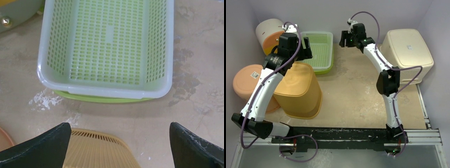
> In this image, is the yellow basket located at 104,163 less than 2 inches from the tips of the fingers?
no
